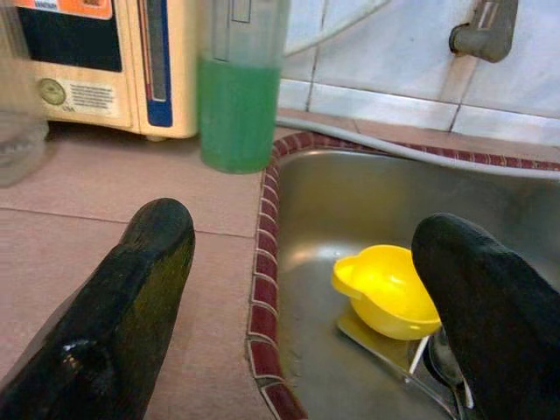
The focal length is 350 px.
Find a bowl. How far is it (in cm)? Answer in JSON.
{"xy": [380, 280], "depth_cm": 39.7}
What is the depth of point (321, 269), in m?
0.399
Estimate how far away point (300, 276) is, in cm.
38.8
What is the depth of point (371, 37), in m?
0.403
